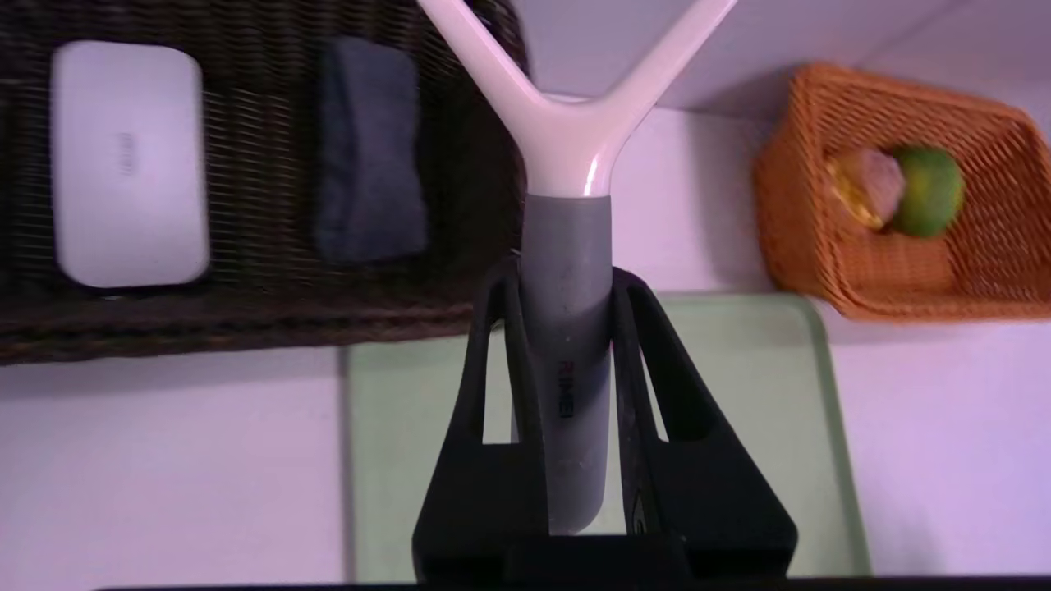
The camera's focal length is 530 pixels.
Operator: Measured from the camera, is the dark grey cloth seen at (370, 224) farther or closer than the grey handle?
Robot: Farther
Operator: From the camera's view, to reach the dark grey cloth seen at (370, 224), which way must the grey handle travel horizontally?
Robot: Left
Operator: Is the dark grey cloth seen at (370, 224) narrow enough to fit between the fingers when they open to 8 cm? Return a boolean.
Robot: True
